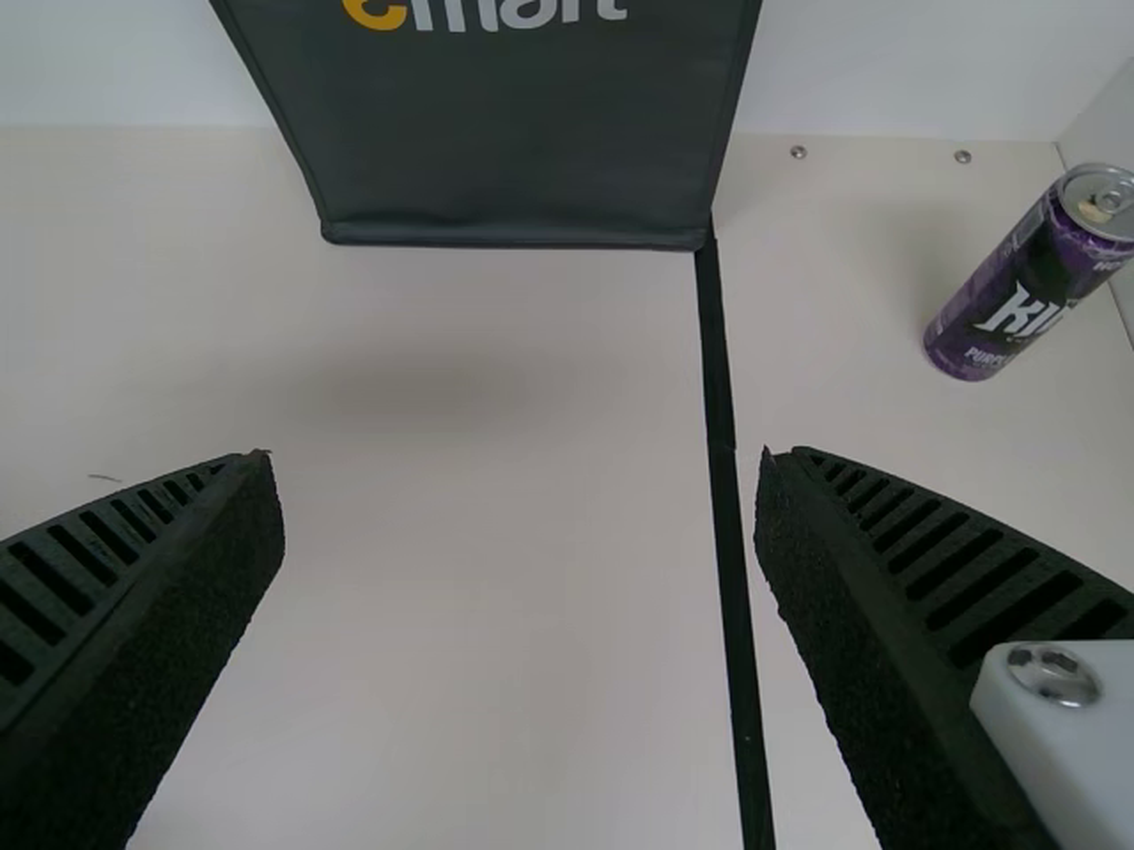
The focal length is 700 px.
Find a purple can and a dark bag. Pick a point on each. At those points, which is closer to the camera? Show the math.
Purple can: pixel (1072, 239), depth ≈ 36.8 cm
Dark bag: pixel (447, 123), depth ≈ 43.7 cm
Compare the depths: 36.8 < 43.7
Closer to the camera: purple can
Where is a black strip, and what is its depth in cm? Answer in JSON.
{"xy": [753, 788], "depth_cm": 38.2}
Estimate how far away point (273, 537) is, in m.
0.112
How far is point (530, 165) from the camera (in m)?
0.471
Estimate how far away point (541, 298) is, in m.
0.518
